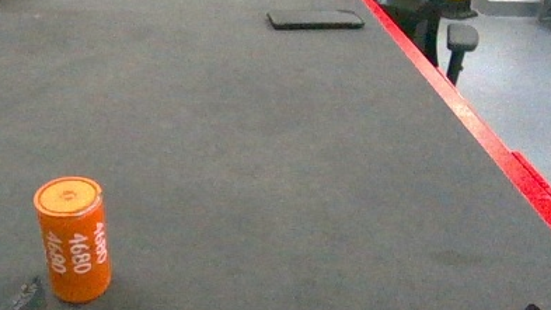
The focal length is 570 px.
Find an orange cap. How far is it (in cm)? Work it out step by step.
Position in the image: (73, 239)
Opposite edges: (64, 176), (85, 304)
Size in the image = sqrt((85 - 64)^2 + (304 - 176)^2) = 130 px
Actual size ≈ 9.2 cm
Distance = focal length * actual size / size in the image = 570 * 9.2 / 130 = 40.3 cm
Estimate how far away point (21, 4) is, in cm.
112.2
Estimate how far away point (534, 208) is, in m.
0.529
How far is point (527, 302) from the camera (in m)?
0.418
